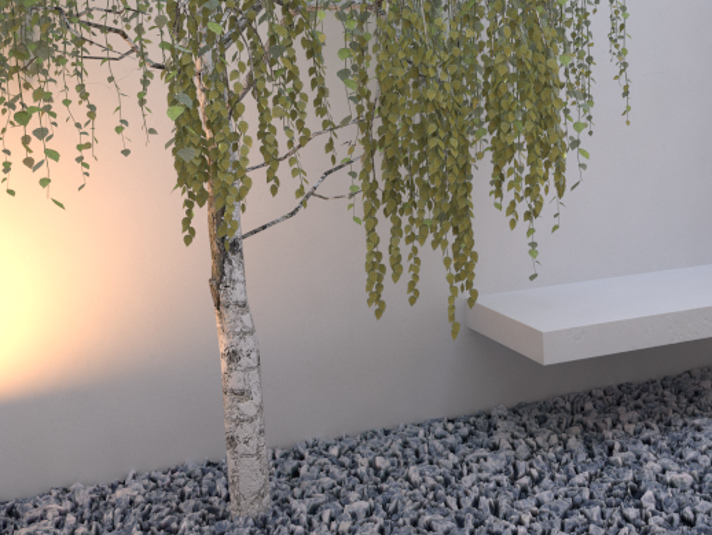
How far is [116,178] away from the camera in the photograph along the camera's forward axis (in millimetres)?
3728

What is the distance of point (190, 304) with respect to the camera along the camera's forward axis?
383cm

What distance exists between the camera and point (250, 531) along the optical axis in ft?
10.6

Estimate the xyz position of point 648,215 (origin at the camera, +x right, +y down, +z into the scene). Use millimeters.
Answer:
(1071, -193, 4189)

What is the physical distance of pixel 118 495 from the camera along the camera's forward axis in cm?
365

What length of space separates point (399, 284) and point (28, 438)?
1.19 meters

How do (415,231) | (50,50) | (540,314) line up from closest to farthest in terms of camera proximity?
(50,50) → (540,314) → (415,231)

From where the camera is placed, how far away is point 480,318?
3918mm

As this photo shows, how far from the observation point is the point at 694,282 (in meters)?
3.94

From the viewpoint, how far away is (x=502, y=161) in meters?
2.30

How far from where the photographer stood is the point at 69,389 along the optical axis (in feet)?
12.4

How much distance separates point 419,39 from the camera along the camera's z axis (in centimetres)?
237

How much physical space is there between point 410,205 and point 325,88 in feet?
1.03

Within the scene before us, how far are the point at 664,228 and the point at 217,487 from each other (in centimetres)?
181

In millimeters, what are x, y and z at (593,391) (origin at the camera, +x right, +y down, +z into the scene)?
(869, 457, 4171)

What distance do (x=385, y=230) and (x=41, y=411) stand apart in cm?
115

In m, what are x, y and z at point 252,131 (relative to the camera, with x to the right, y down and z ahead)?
(-0.31, -0.43, 3.80)

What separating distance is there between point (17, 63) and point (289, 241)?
95 centimetres

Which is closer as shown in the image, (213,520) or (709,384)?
(213,520)

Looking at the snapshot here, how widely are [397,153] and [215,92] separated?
38 centimetres

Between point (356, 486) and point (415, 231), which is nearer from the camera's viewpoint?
point (356, 486)

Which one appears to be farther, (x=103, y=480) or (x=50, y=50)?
(x=103, y=480)

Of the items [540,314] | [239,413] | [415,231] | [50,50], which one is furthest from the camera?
[415,231]
